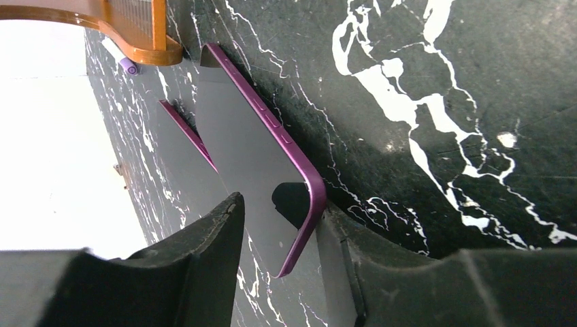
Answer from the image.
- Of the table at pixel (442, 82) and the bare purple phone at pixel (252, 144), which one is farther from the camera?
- The bare purple phone
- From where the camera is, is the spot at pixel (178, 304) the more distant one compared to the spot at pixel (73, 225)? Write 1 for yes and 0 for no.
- 0
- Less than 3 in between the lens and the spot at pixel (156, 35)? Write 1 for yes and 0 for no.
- 0
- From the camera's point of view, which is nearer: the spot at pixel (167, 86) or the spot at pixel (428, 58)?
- The spot at pixel (428, 58)
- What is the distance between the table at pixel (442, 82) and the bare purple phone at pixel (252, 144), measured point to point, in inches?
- About 3.9 in
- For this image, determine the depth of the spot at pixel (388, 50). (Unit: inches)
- About 4.1 in
